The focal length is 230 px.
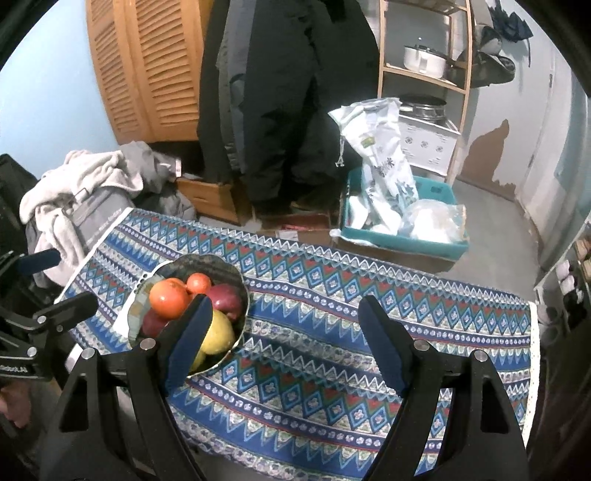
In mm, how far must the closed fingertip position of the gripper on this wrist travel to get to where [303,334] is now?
232

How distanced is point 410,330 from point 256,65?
639 millimetres

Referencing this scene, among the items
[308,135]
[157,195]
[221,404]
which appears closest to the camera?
[221,404]

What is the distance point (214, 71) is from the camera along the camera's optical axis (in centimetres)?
47.7

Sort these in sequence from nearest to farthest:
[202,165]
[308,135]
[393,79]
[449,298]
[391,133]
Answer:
1. [449,298]
2. [391,133]
3. [308,135]
4. [393,79]
5. [202,165]

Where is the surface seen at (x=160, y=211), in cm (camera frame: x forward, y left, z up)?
(87.0, 54.0, 12.0)

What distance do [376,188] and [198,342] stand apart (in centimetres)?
55.1

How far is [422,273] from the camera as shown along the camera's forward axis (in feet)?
1.249

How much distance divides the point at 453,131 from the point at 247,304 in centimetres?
72.2

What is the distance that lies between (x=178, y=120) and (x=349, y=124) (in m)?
0.632

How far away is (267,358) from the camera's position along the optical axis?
30.3 centimetres

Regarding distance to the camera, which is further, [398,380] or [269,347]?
[269,347]

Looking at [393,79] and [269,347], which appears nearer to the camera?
[269,347]

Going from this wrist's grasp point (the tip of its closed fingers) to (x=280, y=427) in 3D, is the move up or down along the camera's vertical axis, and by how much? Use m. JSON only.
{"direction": "down", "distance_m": 0.222}

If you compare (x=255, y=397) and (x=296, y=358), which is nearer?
(x=255, y=397)

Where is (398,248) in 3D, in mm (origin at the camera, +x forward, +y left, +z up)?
(505, -273, -22)

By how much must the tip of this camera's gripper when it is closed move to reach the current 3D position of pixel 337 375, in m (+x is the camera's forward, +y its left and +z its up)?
(0.166, -0.077, -0.169)

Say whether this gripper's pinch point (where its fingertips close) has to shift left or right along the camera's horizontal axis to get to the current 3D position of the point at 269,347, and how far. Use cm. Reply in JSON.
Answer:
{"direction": "left", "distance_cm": 2.6}

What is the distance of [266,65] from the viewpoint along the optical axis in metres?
0.415

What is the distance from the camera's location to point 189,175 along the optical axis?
3.229 feet

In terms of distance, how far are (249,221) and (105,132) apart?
3.149 feet

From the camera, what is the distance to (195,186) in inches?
37.05

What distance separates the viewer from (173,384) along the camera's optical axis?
2.42 inches

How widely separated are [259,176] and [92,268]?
534 millimetres

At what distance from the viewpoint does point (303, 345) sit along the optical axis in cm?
32.1

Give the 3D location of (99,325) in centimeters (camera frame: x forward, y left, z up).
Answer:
(35.0, 41.0, -18.9)

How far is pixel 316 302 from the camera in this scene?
0.368 m
